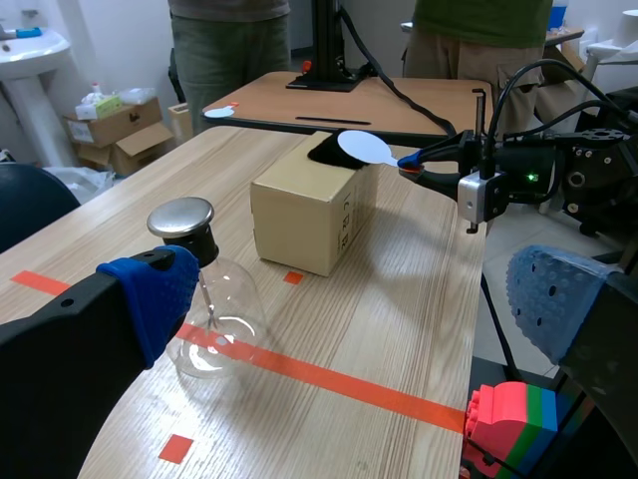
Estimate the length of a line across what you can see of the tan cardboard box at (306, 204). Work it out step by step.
Actual size ~ 13.5 cm
Edges: (270, 259), (332, 167)
Size in the image = sqrt((332 - 270)**2 + (259 - 167)**2) = 111 px
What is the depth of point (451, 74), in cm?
117.6
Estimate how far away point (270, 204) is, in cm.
43.7
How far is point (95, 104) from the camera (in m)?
2.003
